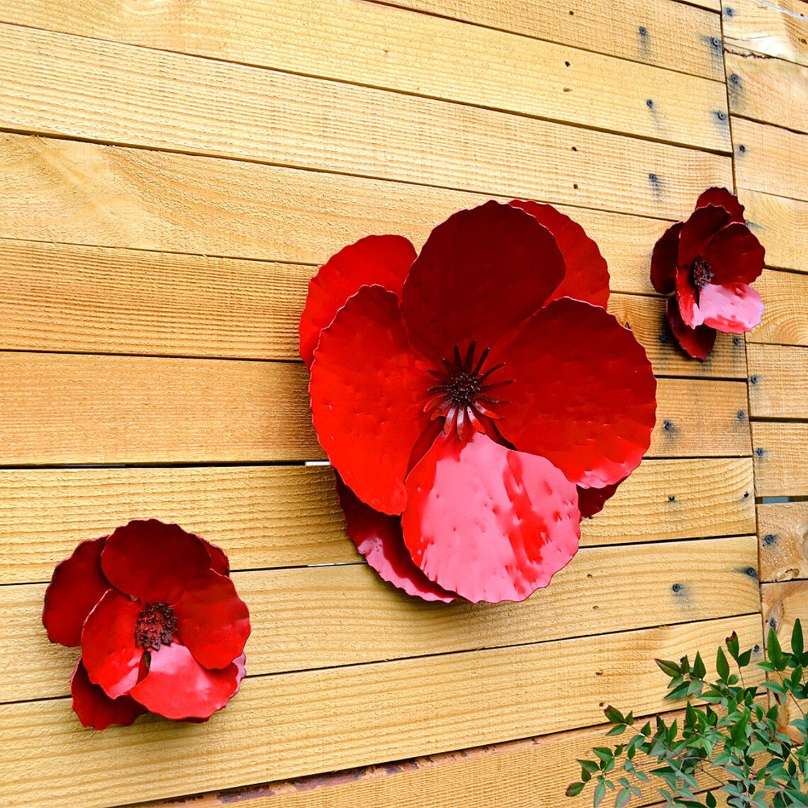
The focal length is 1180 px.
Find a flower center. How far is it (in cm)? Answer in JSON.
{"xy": [466, 392], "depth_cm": 157.9}
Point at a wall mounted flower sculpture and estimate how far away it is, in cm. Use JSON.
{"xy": [474, 398], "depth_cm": 158.0}
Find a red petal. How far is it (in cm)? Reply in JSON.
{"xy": [370, 397], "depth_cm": 150.2}
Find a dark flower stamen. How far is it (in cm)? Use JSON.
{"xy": [155, 626], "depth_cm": 140.4}
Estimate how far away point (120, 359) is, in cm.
146.4
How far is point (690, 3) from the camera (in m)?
1.905
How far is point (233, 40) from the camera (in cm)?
156.8
